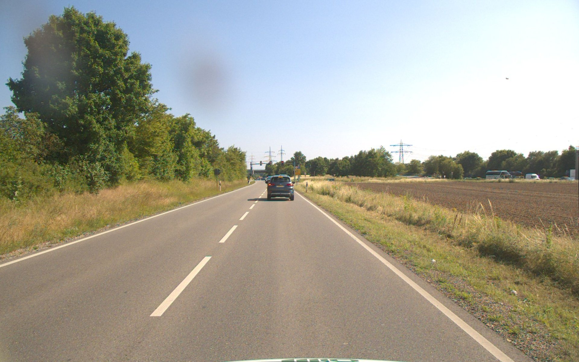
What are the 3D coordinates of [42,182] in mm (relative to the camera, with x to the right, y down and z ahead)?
(-9208, 166, 17849)

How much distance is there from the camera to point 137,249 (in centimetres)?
1012

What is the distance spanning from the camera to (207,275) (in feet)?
24.5

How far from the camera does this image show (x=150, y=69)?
25762 millimetres

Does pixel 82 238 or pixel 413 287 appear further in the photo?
pixel 82 238

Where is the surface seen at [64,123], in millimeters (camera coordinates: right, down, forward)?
(-10372, -2339, 21958)

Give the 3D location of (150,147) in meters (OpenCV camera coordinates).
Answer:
(-10.22, -2.08, 34.52)

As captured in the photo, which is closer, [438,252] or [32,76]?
[438,252]

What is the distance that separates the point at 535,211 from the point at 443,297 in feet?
69.2

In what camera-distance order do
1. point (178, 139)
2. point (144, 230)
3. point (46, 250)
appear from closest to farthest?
point (46, 250), point (144, 230), point (178, 139)

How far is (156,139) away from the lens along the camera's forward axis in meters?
34.7

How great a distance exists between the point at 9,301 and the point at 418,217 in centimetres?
1328

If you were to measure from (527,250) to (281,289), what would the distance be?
5333mm

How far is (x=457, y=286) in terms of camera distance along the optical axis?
6.96 meters

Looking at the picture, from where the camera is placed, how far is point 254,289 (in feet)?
21.7

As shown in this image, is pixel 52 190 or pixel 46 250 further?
pixel 52 190

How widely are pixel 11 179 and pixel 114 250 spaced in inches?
339

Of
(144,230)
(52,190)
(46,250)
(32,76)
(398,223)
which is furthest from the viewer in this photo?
(32,76)

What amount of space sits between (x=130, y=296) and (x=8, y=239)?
6.47 m

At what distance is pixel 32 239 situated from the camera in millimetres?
11614

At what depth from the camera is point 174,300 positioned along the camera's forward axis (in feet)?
19.9

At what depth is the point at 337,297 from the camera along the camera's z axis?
6.24 meters

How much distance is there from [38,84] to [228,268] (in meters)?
18.7
